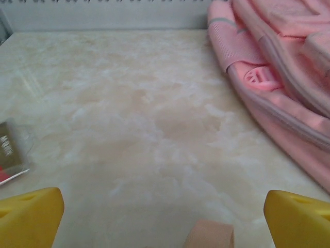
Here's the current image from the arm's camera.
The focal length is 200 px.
Measured sideways from the fingers, the position of the red flat pack near (8, 155) is 14.4 cm to the left.
The red flat pack near (8, 155) lies ahead of the gripper tips, along the gripper axis, by 8.5 cm.
